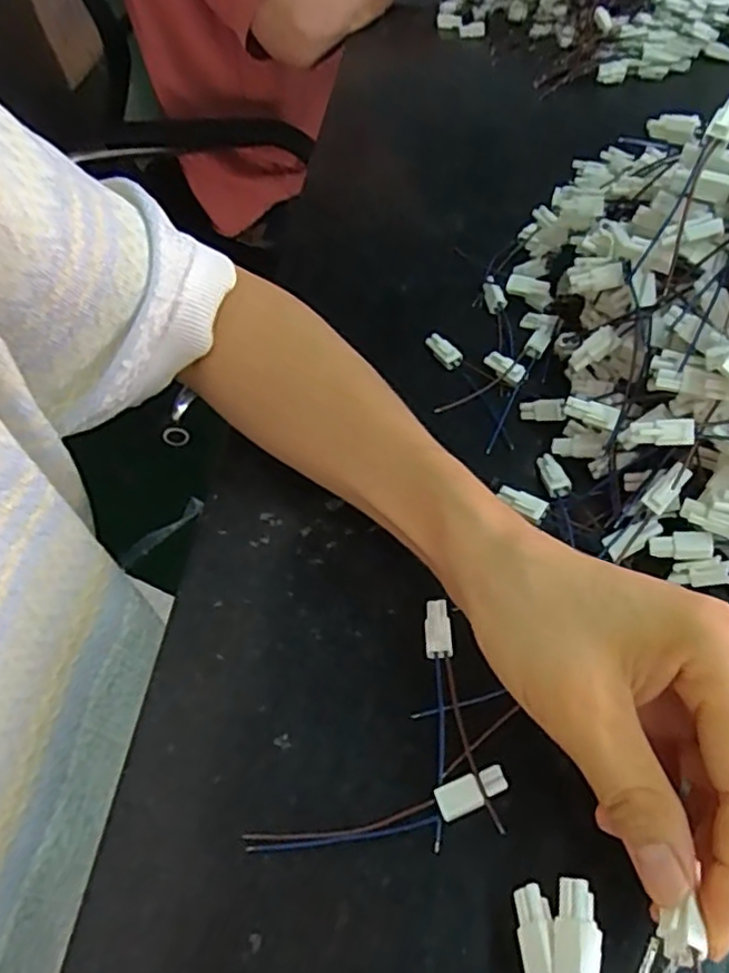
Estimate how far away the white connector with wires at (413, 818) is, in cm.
24.3
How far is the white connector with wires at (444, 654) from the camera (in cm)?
26.5
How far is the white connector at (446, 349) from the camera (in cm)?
38.8
